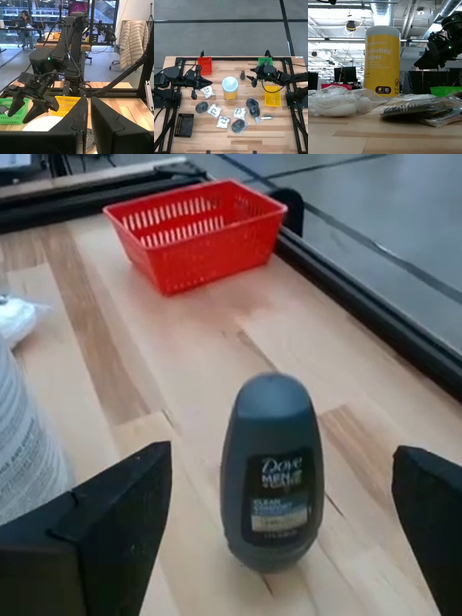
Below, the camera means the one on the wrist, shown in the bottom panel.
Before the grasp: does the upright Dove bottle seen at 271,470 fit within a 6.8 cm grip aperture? Yes
